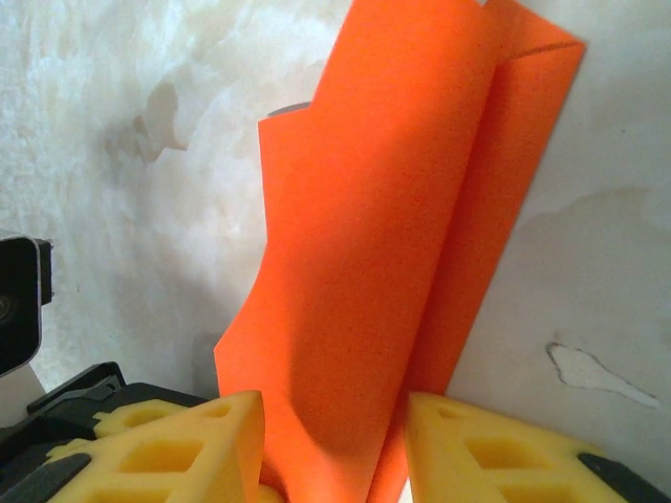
**Give the horizontal offset in the image from the fingertips to the bright orange-red paper sheet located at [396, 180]. (in centimeters) Digits only. Positive means right.**
+1.0

**Going by the picture from the wrist, should the gripper shift up or shift down to point at the bright orange-red paper sheet?**
up

